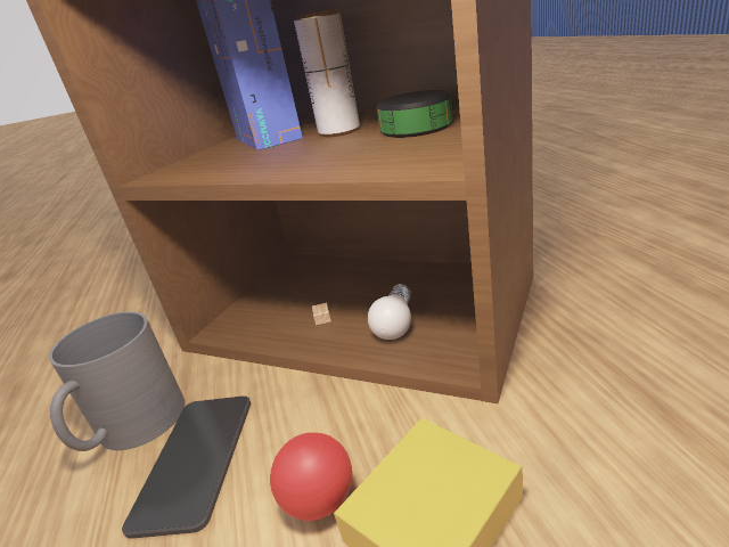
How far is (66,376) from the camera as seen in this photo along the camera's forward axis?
472 millimetres

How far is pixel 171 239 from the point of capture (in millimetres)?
612

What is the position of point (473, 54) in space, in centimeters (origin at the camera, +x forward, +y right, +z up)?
(32.4, 7.4, 14.9)

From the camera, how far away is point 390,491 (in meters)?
0.367

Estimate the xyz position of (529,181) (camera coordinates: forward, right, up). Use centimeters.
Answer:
(57.2, 19.9, 11.1)

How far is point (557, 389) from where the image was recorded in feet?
1.558

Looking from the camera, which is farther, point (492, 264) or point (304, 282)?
point (304, 282)

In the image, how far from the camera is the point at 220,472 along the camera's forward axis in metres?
0.453

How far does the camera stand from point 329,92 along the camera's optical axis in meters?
0.562

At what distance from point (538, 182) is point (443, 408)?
655mm

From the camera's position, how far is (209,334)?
0.654 meters

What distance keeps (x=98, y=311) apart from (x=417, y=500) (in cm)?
66.1

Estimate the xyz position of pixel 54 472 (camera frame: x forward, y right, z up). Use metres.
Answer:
(0.505, -0.313, -0.201)

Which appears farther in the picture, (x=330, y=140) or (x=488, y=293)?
(x=330, y=140)

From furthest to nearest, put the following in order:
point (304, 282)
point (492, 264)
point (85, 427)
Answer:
1. point (304, 282)
2. point (85, 427)
3. point (492, 264)

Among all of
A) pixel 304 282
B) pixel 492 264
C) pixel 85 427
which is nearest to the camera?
pixel 492 264

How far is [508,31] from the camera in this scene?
1.339 ft

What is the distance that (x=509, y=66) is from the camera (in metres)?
0.422

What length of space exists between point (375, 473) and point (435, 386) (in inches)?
5.39

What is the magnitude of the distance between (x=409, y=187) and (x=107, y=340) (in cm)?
38.4

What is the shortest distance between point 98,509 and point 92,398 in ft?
0.331

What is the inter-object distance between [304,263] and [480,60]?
515 mm
